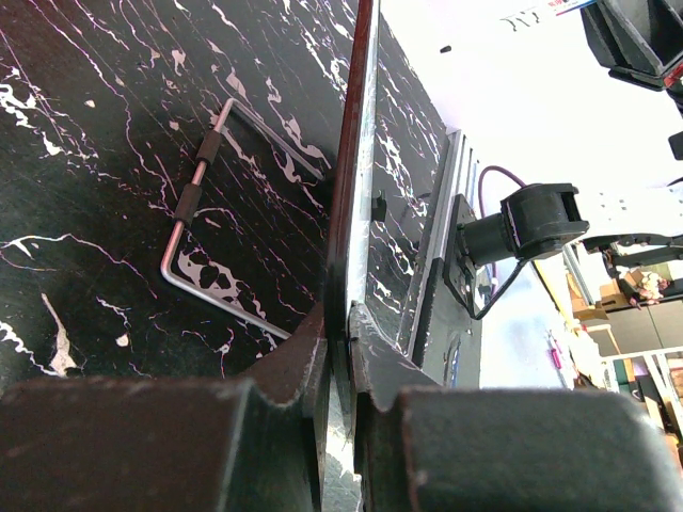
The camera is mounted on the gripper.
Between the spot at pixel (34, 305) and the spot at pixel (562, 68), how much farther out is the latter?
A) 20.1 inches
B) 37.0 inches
A

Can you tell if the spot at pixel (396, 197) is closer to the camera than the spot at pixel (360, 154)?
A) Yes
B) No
B

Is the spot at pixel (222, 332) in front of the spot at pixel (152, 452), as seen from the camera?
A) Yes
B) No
B

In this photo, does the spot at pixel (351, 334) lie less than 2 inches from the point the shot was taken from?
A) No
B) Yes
A

